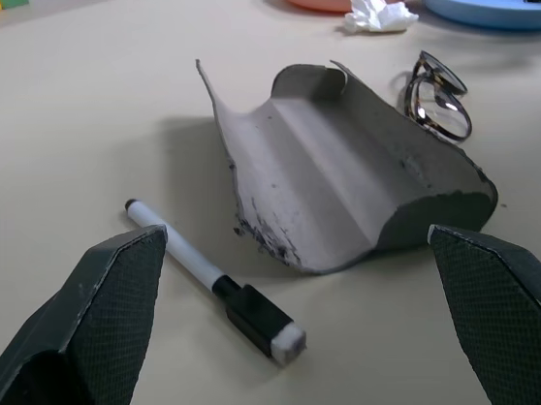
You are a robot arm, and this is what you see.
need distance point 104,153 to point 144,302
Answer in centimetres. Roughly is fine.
approximately 16 cm

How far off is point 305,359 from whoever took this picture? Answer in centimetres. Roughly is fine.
approximately 13 cm

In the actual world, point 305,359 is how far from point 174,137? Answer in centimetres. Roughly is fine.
approximately 16 cm

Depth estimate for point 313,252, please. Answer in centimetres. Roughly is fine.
approximately 17 cm

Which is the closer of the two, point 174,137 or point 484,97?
point 174,137

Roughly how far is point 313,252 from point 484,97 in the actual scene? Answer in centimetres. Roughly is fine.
approximately 22 cm

